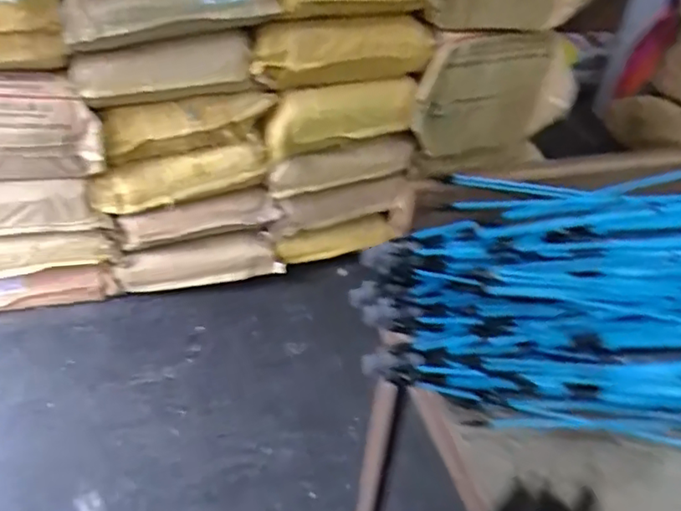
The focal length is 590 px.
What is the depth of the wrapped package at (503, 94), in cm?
142.7
